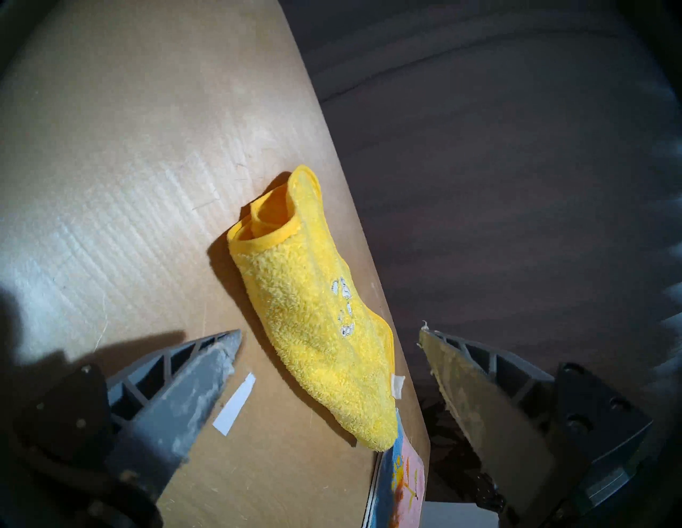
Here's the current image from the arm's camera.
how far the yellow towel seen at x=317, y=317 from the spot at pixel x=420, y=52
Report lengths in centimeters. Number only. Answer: 90.4
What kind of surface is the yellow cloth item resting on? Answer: It is resting on a flat, light brown surface.
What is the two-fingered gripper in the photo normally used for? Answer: Grasping and picking up objects
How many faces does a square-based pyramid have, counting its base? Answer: A square-based pyramid has five faces.
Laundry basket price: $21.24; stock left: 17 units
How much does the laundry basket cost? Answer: The laundry basket costs $21.24.
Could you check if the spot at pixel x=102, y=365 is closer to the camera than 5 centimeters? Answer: no
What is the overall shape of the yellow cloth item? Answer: A rolled, tube-like shape
